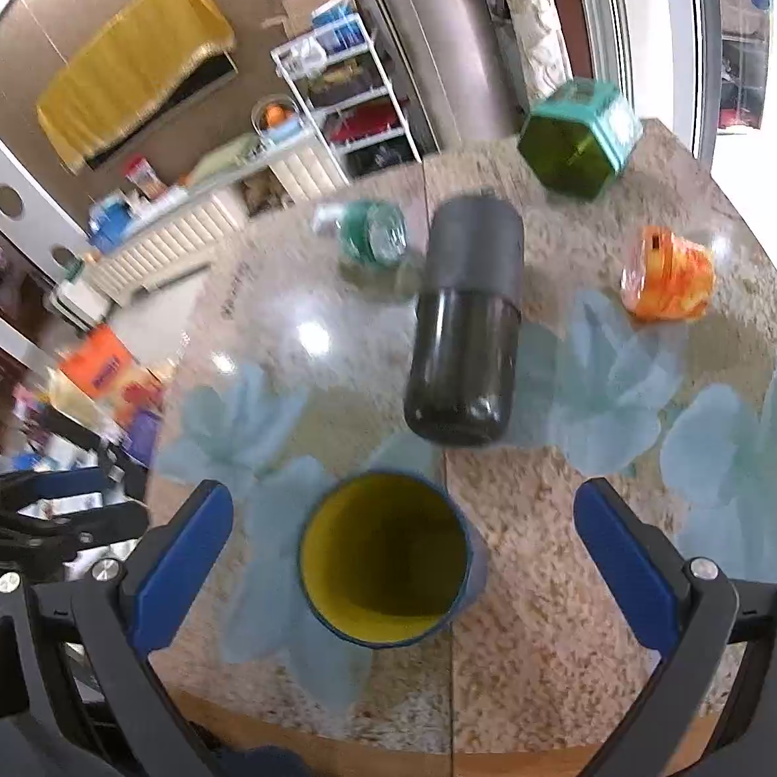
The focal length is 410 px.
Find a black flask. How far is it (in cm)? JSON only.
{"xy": [459, 388], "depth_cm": 23.5}
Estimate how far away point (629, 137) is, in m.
0.295
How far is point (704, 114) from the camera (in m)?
0.582
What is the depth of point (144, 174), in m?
1.678
